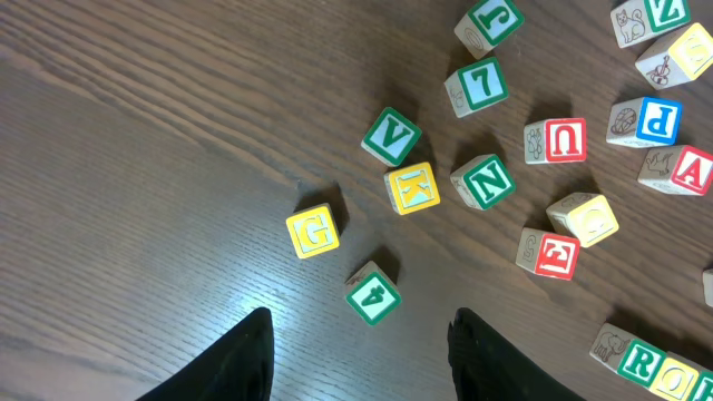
Quick one: depth of the yellow-topped cube at (310, 223)? 9.7 inches
will need to grip the green-framed cube at (392, 137), how wide is it 1.2 inches
Is the yellow-topped cube at (310, 223)'s width under 0.8 inches? Return a boolean. False
